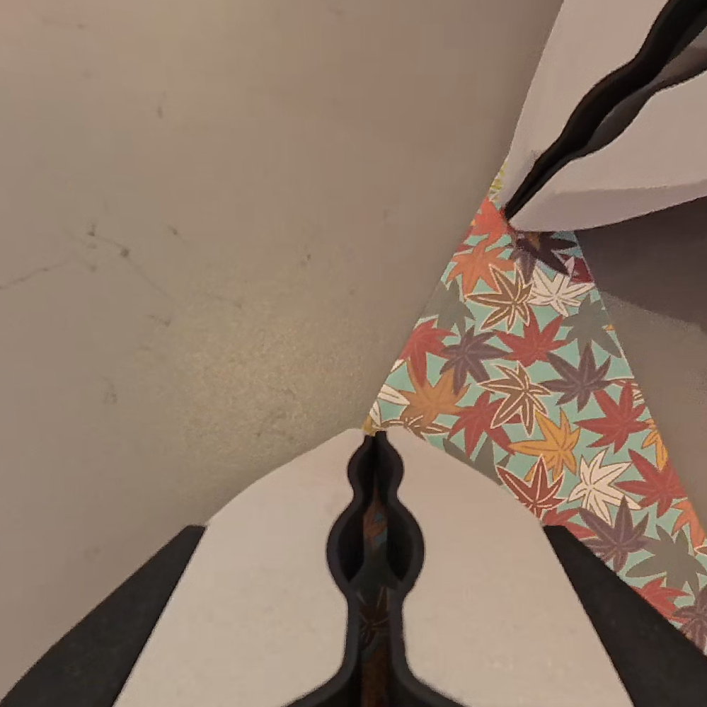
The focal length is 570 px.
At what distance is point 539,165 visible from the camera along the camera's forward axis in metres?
0.151

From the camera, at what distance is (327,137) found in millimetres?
181

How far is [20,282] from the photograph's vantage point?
6.53 inches

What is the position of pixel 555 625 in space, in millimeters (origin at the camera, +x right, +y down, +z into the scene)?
(27, 37, 69)

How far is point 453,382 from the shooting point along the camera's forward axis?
0.494ft

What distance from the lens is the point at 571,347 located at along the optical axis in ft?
0.504

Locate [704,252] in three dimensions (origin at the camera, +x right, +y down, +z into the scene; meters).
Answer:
(0.098, -0.025, 0.163)

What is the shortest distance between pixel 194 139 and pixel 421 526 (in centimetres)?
13.8

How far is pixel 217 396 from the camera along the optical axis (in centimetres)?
15.1

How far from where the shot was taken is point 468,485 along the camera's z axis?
10.1 centimetres

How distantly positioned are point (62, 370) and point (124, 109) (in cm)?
7.9

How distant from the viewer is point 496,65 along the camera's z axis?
0.189m

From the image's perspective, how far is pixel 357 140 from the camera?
180mm

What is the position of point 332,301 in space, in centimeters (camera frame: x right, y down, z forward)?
(-0.5, -1.1, 16.1)
